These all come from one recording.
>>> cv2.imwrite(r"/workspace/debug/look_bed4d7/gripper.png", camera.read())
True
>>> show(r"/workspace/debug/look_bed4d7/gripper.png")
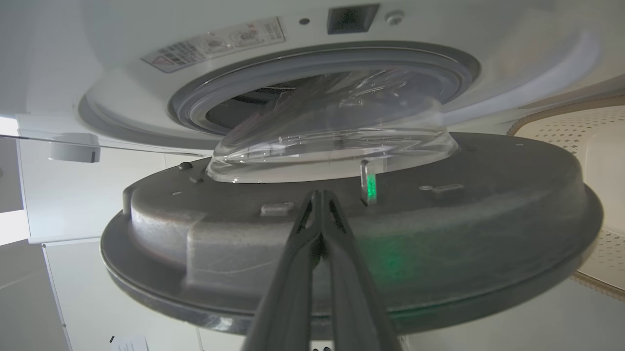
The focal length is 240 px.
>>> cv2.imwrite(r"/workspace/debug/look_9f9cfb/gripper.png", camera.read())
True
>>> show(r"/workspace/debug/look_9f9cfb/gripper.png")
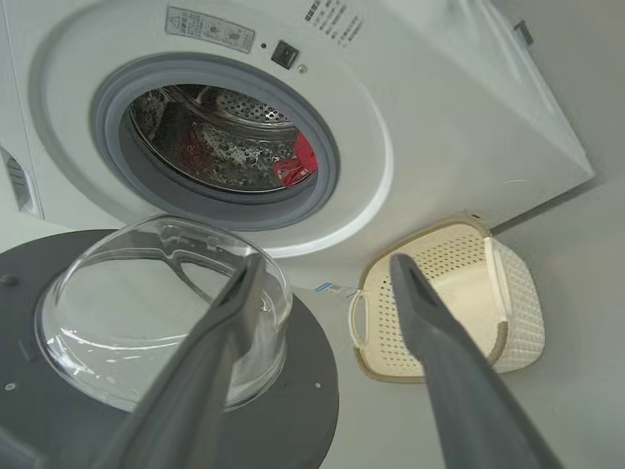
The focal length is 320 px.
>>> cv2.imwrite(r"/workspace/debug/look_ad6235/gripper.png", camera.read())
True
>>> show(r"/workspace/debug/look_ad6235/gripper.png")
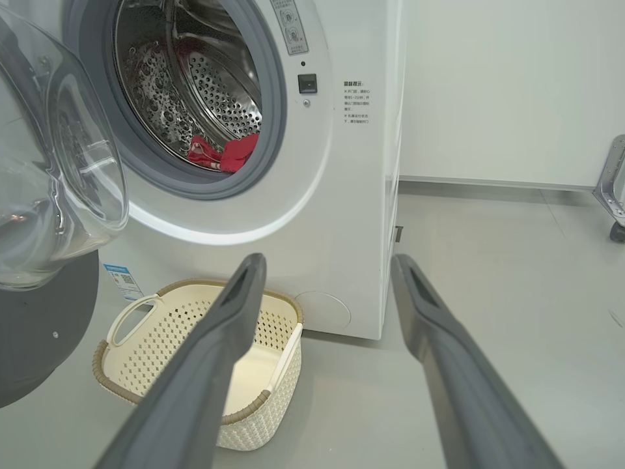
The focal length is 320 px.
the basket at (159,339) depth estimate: 55.7 cm
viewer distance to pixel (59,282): 31.7 cm
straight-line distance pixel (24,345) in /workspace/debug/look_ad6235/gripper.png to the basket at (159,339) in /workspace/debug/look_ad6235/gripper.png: 30.7 cm
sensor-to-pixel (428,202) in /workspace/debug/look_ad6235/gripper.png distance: 106.6 cm
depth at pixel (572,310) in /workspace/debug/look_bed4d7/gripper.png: 38.8 cm
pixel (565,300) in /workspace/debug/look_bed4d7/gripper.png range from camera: 40.1 cm
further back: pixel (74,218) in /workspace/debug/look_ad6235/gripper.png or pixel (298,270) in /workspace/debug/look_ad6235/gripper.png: Pixel (298,270) in /workspace/debug/look_ad6235/gripper.png
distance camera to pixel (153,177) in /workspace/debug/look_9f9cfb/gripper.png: 50.9 cm
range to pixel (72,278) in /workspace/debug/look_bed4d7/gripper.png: 81.1 cm
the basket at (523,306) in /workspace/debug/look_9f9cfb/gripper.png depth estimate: 40.0 cm
